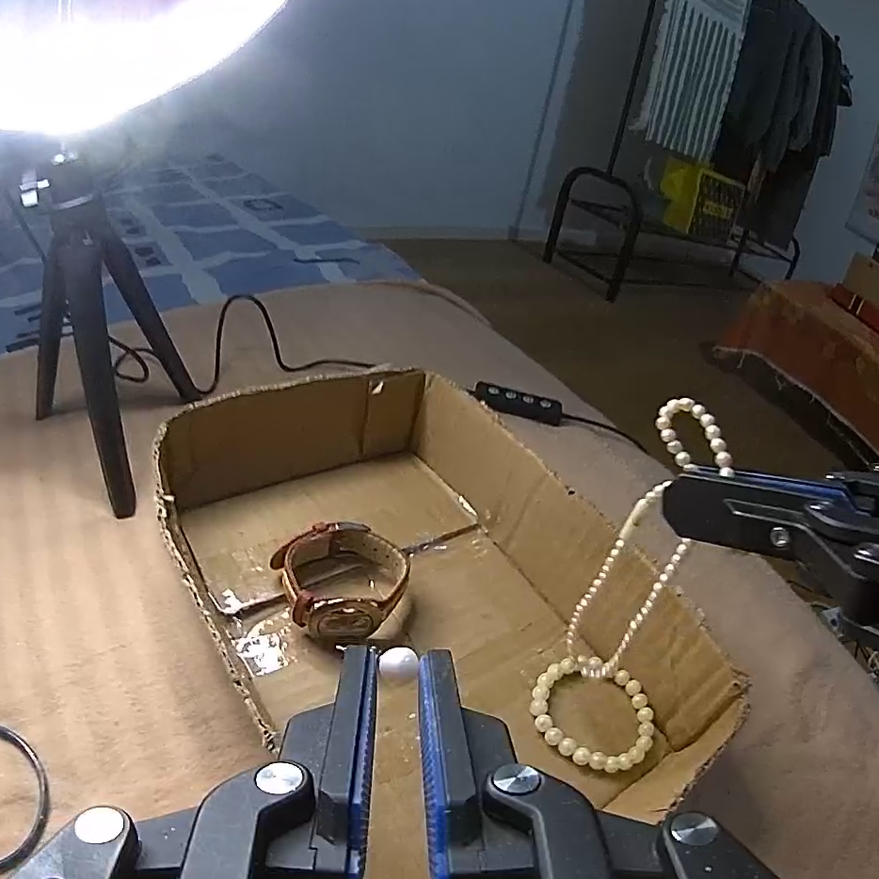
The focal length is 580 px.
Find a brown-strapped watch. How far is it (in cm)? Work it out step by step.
Pixel: (335, 619)
Edge pixels: (291, 539), (386, 618)
Size in pixels = √((386 - 291)² + (618 - 539)²) = 124 px
Real size ≈ 5.8 cm
Distance from the camera = focal length · real size / size in pixels = 580 · 5.8 / 124 = 27.1 cm
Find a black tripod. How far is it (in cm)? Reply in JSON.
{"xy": [85, 241], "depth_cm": 25.0}
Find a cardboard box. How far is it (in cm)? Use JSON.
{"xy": [403, 453], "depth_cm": 36.5}
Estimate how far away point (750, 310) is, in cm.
130.2
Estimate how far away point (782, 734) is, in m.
0.252
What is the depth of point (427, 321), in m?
0.538
